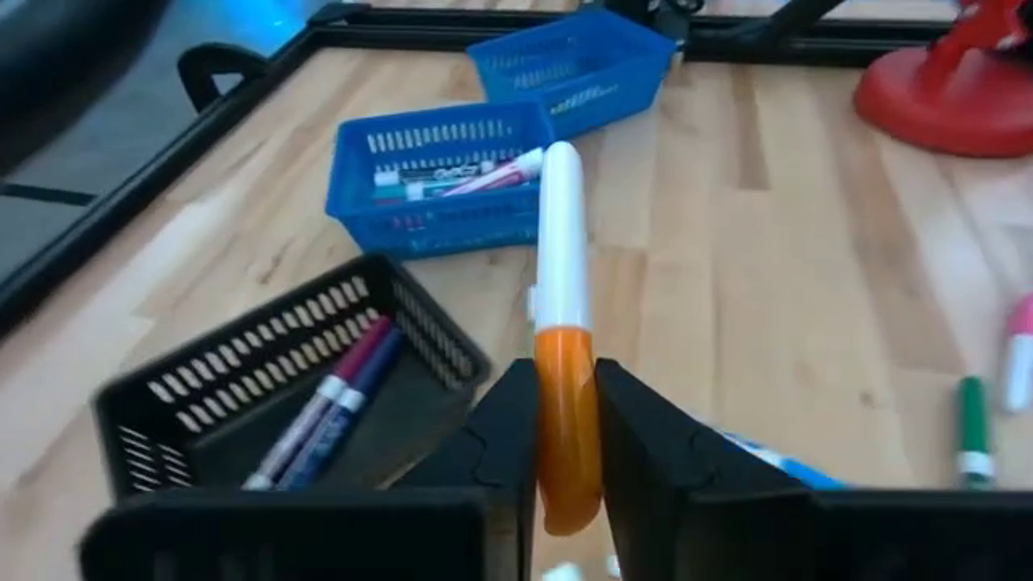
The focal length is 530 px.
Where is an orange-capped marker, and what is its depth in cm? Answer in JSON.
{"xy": [560, 305], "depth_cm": 10.8}
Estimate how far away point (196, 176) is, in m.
0.451
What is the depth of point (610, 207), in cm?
39.1
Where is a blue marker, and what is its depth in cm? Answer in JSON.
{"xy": [339, 420], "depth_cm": 27.1}
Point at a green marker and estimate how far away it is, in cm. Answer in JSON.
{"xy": [974, 420], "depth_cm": 25.3}
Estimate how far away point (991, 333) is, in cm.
29.6
